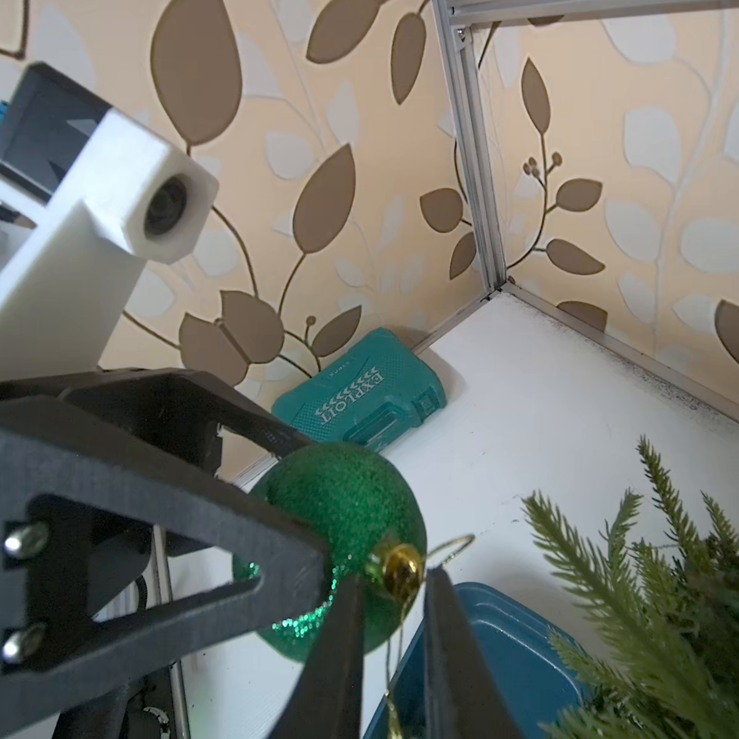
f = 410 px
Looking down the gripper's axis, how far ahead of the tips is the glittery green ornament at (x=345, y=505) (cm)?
1.8
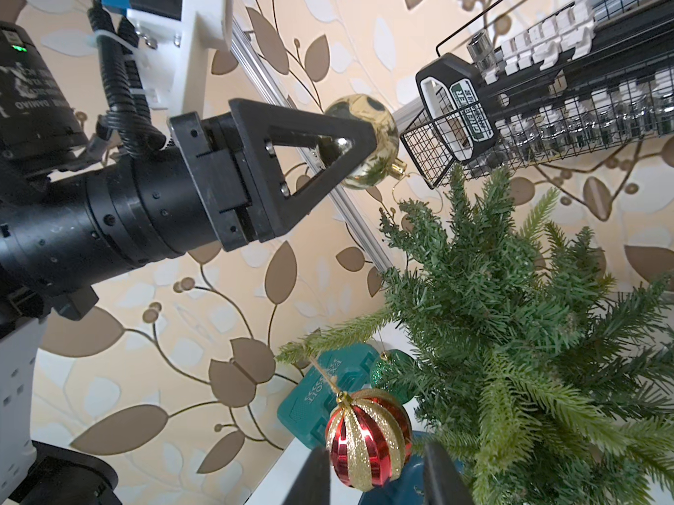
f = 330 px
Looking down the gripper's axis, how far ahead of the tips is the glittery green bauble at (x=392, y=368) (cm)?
19.3
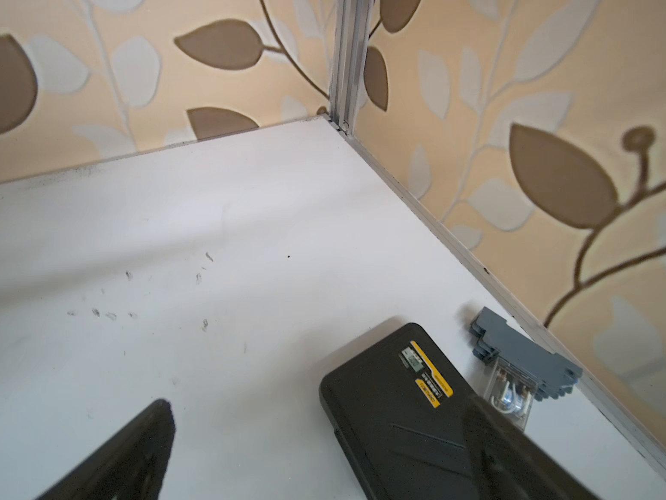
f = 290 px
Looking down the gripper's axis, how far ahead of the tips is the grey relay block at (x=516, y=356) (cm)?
11.0
